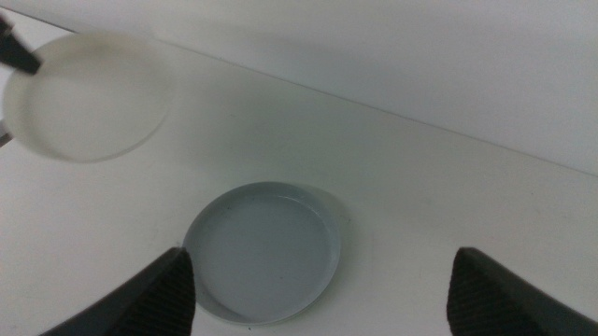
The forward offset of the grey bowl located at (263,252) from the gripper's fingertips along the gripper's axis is 34.1 cm.
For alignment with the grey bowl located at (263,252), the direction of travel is left.
